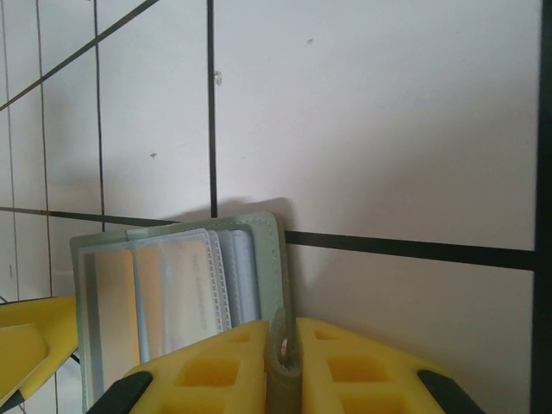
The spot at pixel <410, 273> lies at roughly 8.3 centimetres from the camera.
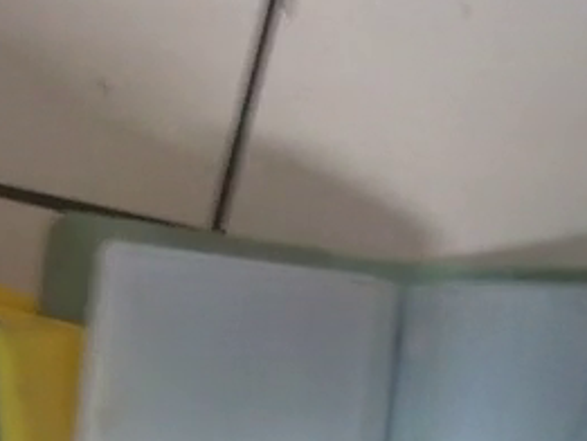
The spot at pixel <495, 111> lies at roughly 18.5 centimetres from the camera.
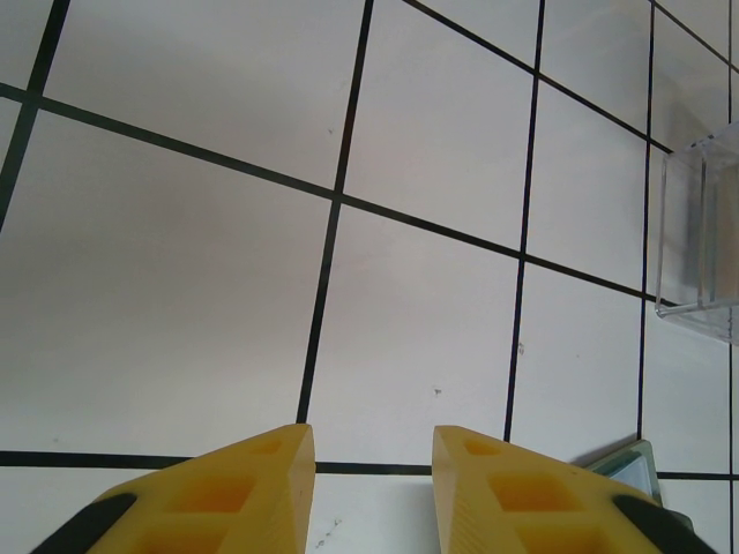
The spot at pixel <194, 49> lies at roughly 15.6 centimetres from the camera.
